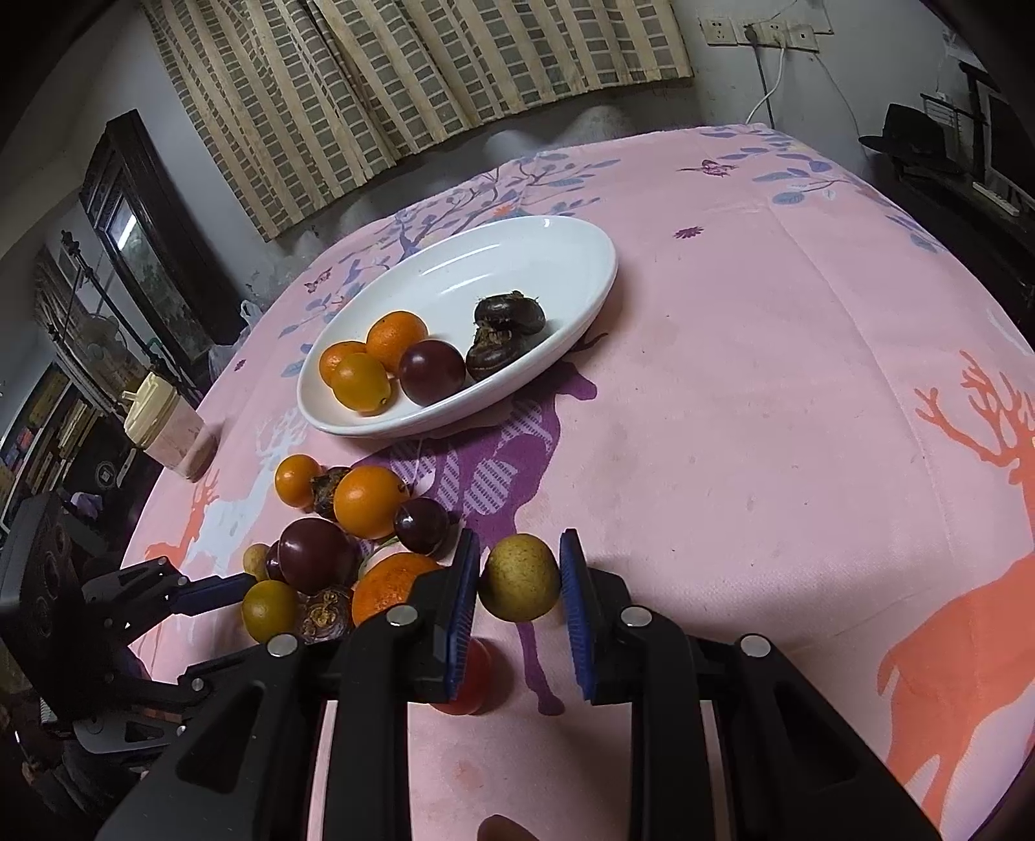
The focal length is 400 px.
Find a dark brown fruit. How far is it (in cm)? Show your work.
Pixel: (433, 375)
Endpoints: (400, 384), (462, 357)
Apparent size = √((462 - 400)² + (384 - 357)²) = 68 px
Real size ≈ 3.8 cm
Distance from the camera = focal length · real size / apparent size = 400 · 3.8 / 68 = 22.4 cm
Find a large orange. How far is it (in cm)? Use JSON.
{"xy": [386, 585], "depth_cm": 13.6}
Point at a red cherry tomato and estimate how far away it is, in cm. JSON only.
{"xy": [472, 693], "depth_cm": 11.5}
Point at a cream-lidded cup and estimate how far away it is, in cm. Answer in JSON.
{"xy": [178, 445], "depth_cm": 31.7}
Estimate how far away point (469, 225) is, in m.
0.442
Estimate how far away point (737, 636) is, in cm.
10.7
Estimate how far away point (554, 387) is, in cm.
21.3
